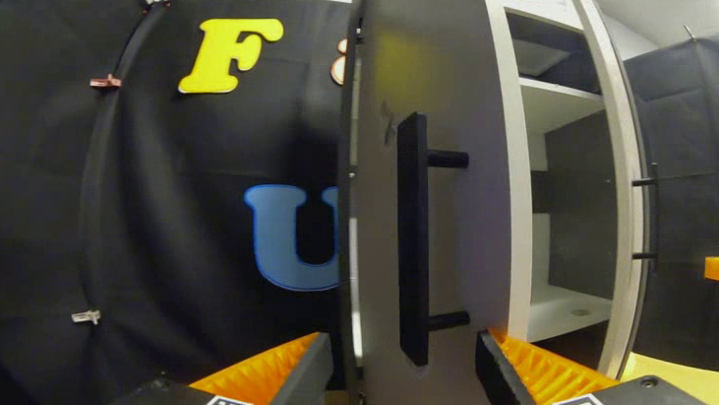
Input: Give the depth of the cabinet at x=564, y=153 relative to the camera.
Output: Approximately 61.8 cm.
Input: How far is pixel x=184, y=137 from where the picture was taken?
Output: Pixel x=184, y=137 sits about 74.2 cm away.
Input: Tell me how far it is between pixel x=592, y=88 and pixel x=200, y=185.
Output: Somewhere around 96.2 cm.
Input: What distance separates pixel x=184, y=137 from the cabinet at x=564, y=153?
Output: ~96.8 cm
Input: In terms of distance to the camera, which is greater: pixel x=576, y=226 or pixel x=263, y=268?
Output: Pixel x=263, y=268 is the more distant one.
Input: If I'm looking through this camera, how far away is pixel x=193, y=121?
Output: It's roughly 75.0 cm from the lens.
